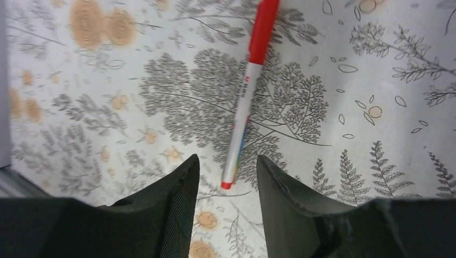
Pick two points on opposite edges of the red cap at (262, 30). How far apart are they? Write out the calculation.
Actual size ~ 1.2 cm
Edges: (253, 28), (271, 32)
Apparent size = sqrt((271 - 253)**2 + (32 - 28)**2) = 18 px
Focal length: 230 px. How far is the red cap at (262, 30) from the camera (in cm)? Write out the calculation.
Depth = focal length * actual size / apparent size = 230 * 1.2 / 18 = 15.3 cm
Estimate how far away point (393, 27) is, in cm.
13.0
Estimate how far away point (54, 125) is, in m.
0.267
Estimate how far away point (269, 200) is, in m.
0.110
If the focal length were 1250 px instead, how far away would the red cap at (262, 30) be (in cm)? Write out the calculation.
Depth = focal length * actual size / apparent size = 1250 * 1.2 / 18 = 83.3 cm
